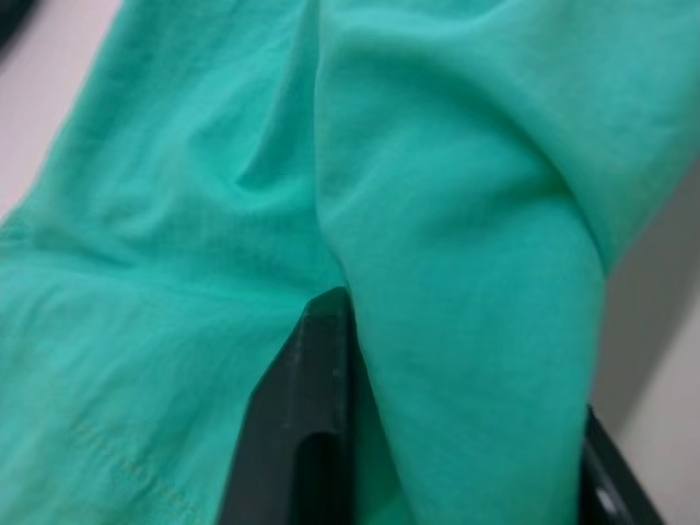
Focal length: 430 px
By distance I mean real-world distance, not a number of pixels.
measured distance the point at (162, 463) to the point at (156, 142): 86 mm
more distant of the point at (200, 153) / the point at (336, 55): the point at (200, 153)
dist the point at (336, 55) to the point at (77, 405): 90 mm
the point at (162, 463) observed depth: 85 mm
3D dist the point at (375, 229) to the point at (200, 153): 66 mm
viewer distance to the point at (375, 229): 70 mm
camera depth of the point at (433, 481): 61 mm
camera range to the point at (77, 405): 91 mm
